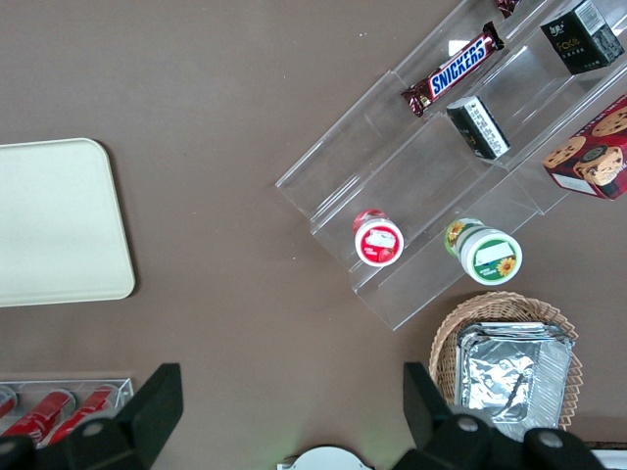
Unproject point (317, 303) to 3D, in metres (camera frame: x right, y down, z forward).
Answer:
(-0.003, 0.115, 0.628)

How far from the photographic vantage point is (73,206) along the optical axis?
1.949 feet

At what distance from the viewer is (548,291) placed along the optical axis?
2.018 ft

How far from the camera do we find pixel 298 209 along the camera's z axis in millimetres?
590

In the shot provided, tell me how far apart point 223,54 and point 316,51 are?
0.13 meters

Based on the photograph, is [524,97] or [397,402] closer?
[524,97]

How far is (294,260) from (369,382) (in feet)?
0.82

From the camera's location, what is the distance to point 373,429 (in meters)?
0.69

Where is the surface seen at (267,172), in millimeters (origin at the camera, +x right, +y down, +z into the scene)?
(-76, -88, 575)

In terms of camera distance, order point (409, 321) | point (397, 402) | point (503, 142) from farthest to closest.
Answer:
1. point (397, 402)
2. point (409, 321)
3. point (503, 142)

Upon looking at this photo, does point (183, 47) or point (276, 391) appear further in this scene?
point (276, 391)

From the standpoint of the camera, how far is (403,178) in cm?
57.4

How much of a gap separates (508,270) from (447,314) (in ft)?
0.88

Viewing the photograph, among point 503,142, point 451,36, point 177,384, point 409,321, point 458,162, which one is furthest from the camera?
point 409,321

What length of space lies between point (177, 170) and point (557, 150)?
0.52 meters

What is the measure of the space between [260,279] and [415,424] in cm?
51.1

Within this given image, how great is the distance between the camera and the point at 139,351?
661 mm

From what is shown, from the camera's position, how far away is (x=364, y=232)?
395 mm

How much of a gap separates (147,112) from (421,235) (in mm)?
437

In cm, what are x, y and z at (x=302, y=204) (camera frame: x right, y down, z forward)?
(-2.6, -4.2, 58.5)

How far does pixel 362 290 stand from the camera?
587mm

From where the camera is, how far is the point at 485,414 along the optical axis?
59.8 centimetres

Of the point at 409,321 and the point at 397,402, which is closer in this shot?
the point at 409,321
